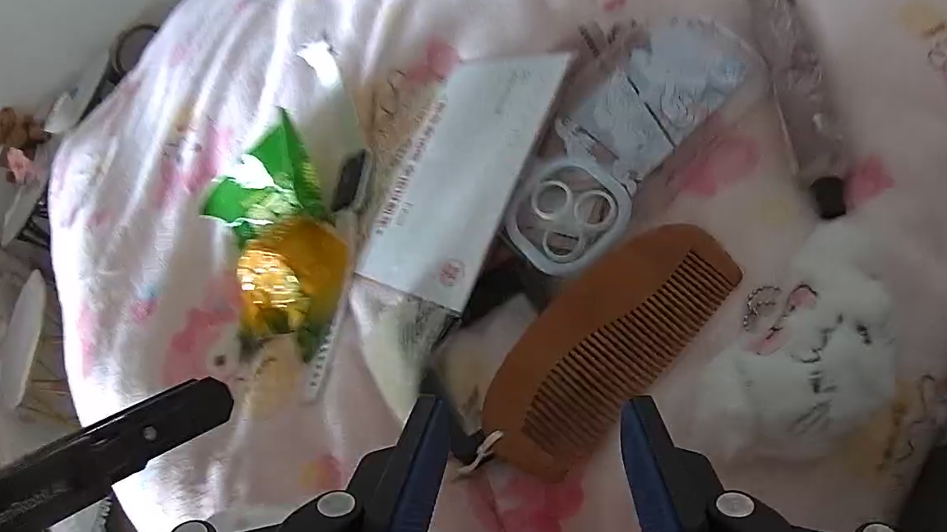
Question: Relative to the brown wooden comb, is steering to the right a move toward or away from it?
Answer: toward

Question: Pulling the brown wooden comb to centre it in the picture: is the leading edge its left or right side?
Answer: left

